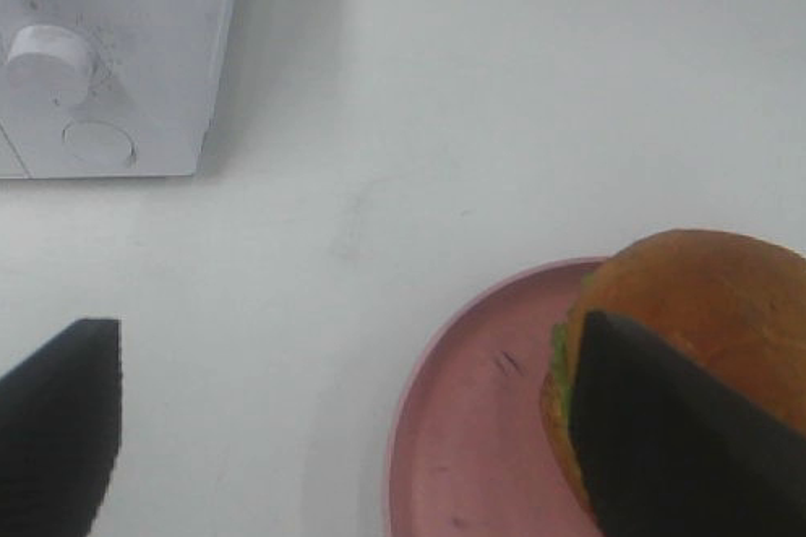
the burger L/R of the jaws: right
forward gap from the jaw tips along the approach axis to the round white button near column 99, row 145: 29 cm
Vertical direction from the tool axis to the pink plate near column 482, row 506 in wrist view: down
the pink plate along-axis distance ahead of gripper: 16 cm
